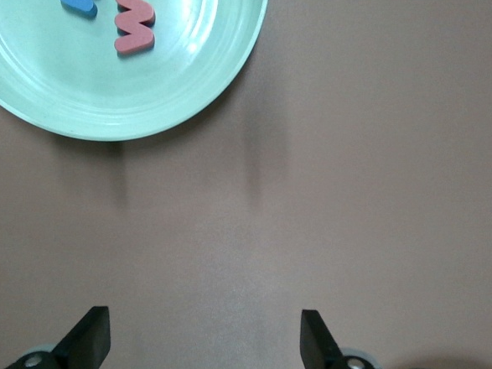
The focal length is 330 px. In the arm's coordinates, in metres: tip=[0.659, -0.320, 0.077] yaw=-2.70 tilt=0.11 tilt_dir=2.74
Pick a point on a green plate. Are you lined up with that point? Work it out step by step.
Green plate: at (45, 60)
Going straight down, the gripper lands at: (204, 266)
Gap right in the image ~ -0.098 m
Gap up in the image ~ 0.146 m
Image right, in the arm's axes = (cos(yaw), sin(yaw)) = (cos(-2.70), sin(-2.70)) = (-0.904, -0.427)
Image up, in the arm's axes = (-sin(yaw), cos(yaw)) = (0.427, -0.904)
Move = gap right * image right + gap up * image up = -0.098 * (-0.904, -0.427) + 0.146 * (0.427, -0.904) = (0.151, -0.090) m
Target = tip + move = (0.659, -0.320) + (0.151, -0.090) = (0.810, -0.410) m
Distance to move = sqrt(0.151**2 + (-0.090)**2) = 0.176 m
Lined up (within 0.02 m)? 0.176 >= 0.02, so no
